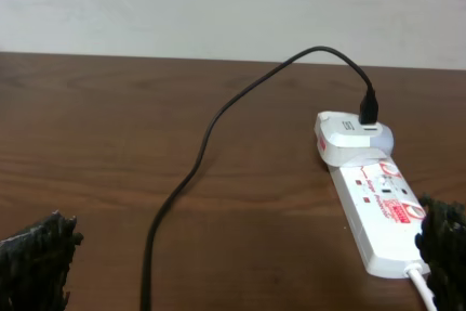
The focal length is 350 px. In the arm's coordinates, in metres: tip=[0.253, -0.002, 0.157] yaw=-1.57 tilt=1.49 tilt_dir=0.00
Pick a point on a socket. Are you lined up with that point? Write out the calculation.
Socket: pixel (376, 204)
Going straight down, the gripper lands: below the image
Error right in the image: about 0.124 m
Error up in the image: about 0.161 m
Image right, in the arm's axes = (cos(yaw), sin(yaw)) = (cos(-1.57), sin(-1.57)) = (0.001, -1.000)
Image up, in the arm's axes = (-sin(yaw), cos(yaw)) = (1.000, 0.001)
Move = error right * image right + error up * image up = 0.124 * (0.001, -1.000) + 0.161 * (1.000, 0.001) = (0.161, -0.124) m
Goal = tip + move = (0.253, -0.002) + (0.161, -0.124) = (0.414, -0.126) m
Distance to move = sqrt(0.161^2 + (-0.124)^2) = 0.203 m
Lined up (within 0.02 m)? 0.203 >= 0.02, so no
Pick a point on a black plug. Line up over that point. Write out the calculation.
Black plug: pixel (368, 116)
Going straight down, the gripper lands: below the image
Error right in the image: about 0.129 m
Error up in the image: about 0.235 m
Image right, in the arm's axes = (cos(yaw), sin(yaw)) = (cos(-1.57), sin(-1.57)) = (0.001, -1.000)
Image up, in the arm's axes = (-sin(yaw), cos(yaw)) = (1.000, 0.001)
Move = error right * image right + error up * image up = 0.129 * (0.001, -1.000) + 0.235 * (1.000, 0.001) = (0.235, -0.129) m
Goal = tip + move = (0.253, -0.002) + (0.235, -0.129) = (0.488, -0.131) m
Distance to move = sqrt(0.235^2 + (-0.129)^2) = 0.268 m
Lined up already (within 0.02 m)? 0.268 >= 0.02, so no
